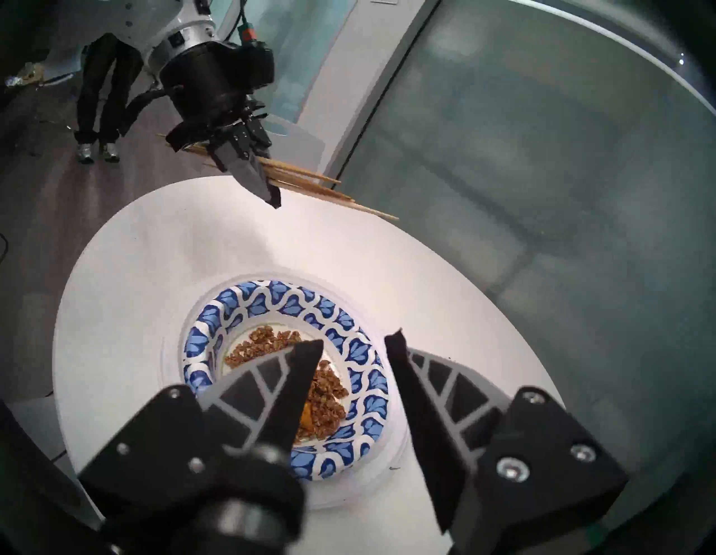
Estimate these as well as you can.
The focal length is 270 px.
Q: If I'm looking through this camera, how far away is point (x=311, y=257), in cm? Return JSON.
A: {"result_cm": 47.5}
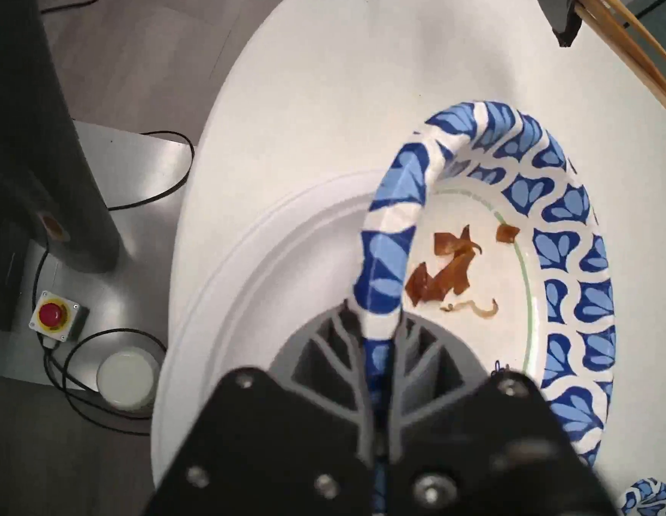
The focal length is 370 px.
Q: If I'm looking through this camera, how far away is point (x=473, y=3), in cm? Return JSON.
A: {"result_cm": 34.3}
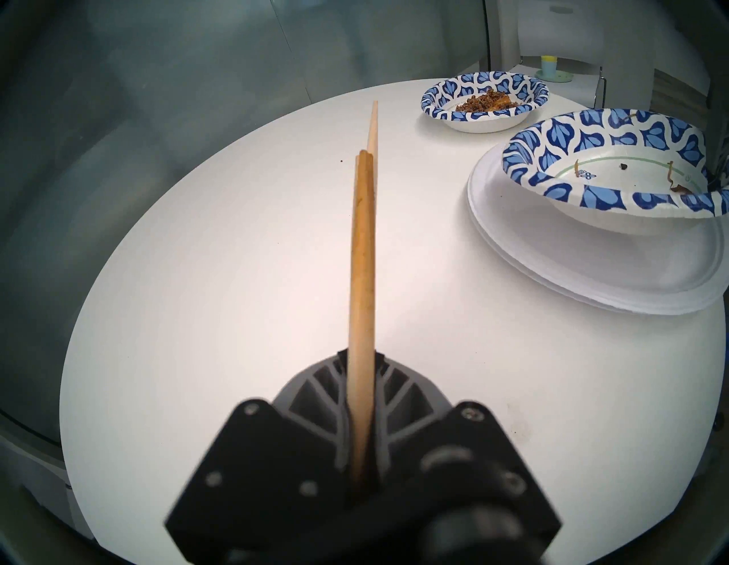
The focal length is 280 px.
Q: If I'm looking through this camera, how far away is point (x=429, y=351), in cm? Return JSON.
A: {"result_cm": 20.4}
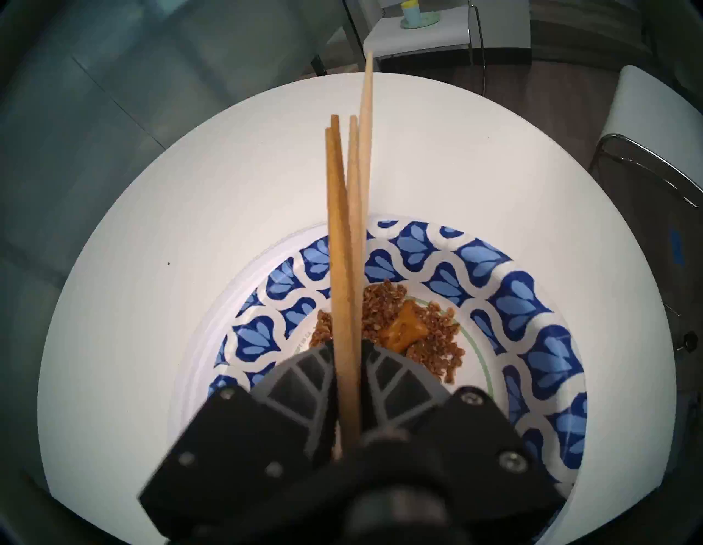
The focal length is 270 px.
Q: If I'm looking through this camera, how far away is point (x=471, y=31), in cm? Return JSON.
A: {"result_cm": 115.4}
